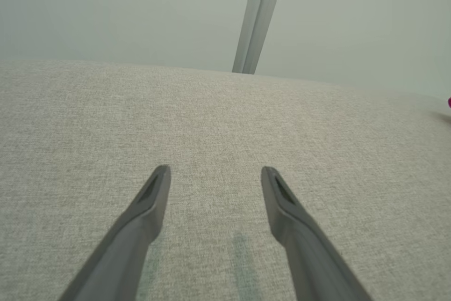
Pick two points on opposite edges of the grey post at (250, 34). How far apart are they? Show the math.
Actual size ≈ 6.9 cm
Endpoints: (240, 32), (265, 38)
Size in the image = √((265 − 240)² + (38 − 32)²) = 26 px
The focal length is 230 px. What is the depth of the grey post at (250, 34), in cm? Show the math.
Depth = focal length × actual size / size in the image = 230 × 6.9 / 26 = 61.0 cm
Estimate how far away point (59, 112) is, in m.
0.188
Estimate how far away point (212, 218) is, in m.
0.136
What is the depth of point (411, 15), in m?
0.612
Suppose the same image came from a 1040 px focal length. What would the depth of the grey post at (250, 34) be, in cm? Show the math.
Depth = focal length × actual size / size in the image = 1040 × 6.9 / 26 = 276.0 cm
